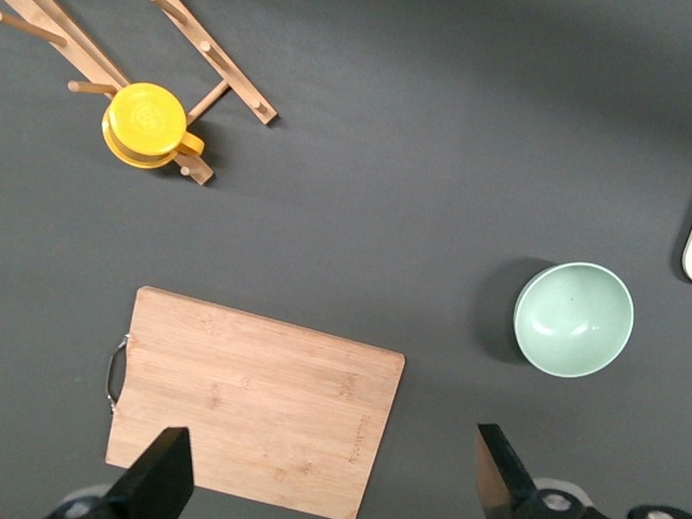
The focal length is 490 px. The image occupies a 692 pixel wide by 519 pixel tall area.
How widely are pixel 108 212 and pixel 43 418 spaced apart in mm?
283

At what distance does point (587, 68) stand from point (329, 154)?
31.0cm

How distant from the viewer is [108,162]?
0.575 meters

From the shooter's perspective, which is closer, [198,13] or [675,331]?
[198,13]

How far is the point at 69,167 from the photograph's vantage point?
57.7 centimetres

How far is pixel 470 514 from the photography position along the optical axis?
24.97 inches

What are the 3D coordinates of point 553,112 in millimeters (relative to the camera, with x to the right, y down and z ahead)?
(239, -170, 552)

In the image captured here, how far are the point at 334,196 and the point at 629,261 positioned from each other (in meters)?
0.369

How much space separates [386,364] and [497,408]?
15.8cm

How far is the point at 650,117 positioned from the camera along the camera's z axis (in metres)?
0.550

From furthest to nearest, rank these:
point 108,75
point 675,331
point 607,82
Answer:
1. point 675,331
2. point 607,82
3. point 108,75

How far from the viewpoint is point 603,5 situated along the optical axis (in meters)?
0.533

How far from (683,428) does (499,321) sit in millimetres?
291

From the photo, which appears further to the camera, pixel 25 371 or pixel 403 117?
pixel 25 371

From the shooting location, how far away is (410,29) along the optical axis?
1.782 ft

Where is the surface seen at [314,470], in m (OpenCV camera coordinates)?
(-0.041, 0.271, 0.615)

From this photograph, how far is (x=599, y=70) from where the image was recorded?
54.4 centimetres

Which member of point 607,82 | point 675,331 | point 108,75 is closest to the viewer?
point 108,75

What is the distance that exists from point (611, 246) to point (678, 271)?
3.67 inches

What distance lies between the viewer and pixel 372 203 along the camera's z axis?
1.885 ft

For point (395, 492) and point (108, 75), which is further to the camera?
point (395, 492)

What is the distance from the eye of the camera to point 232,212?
581 mm

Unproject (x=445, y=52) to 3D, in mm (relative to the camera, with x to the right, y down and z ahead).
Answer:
(112, -233, 546)
